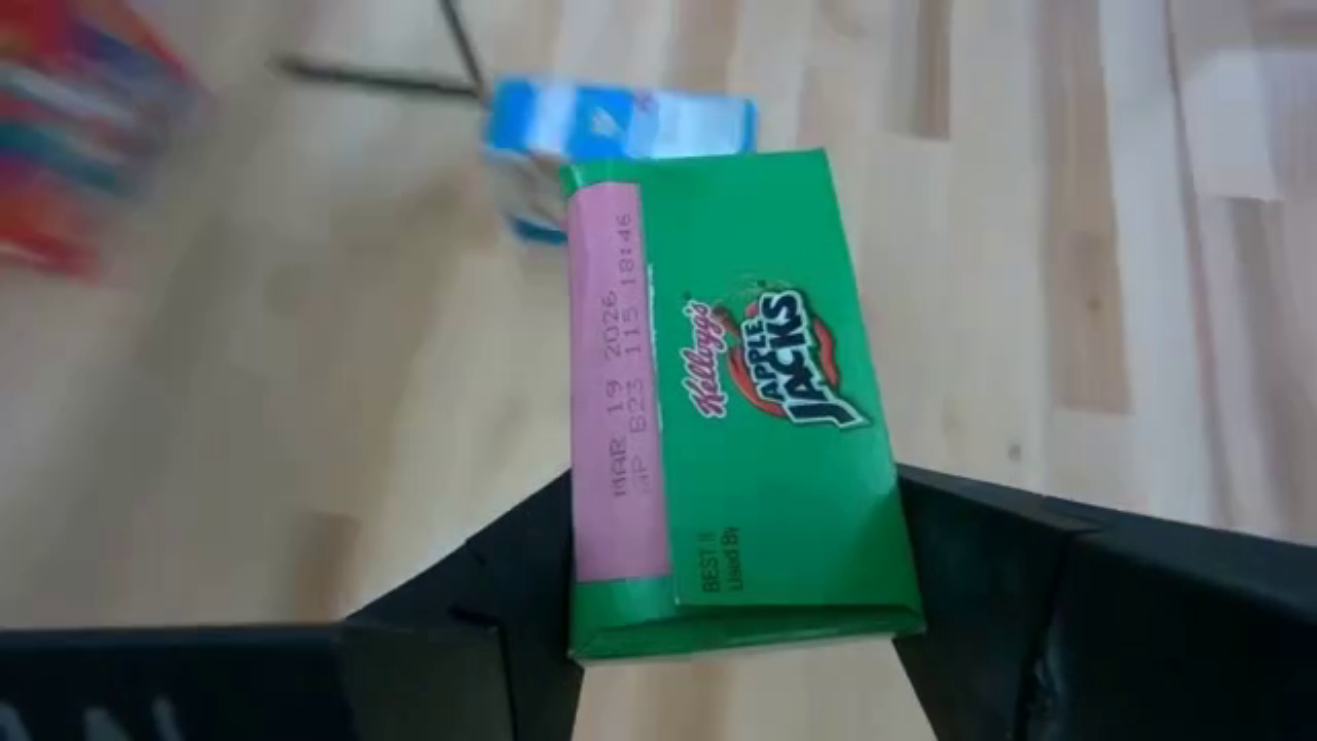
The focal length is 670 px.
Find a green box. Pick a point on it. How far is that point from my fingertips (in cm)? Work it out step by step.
Where the fingertips would meet: at (727, 493), depth ≈ 11.0 cm
Green box: at (733, 412), depth ≈ 8.8 cm
Forward = object depth − fingertip depth = 8.8 − 11.0 = -2.2 cm
Right of the fingertips ≈ -0.1 cm
Down from the fingertips ≈ -1.4 cm
Total distance = √(forward² + right² + down²) = √((-2.2)² + (-0.1)² + (-1.4)²) = 2.6 cm
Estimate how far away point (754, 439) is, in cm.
8.7
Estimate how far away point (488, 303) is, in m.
0.350
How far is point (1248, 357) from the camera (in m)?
0.333
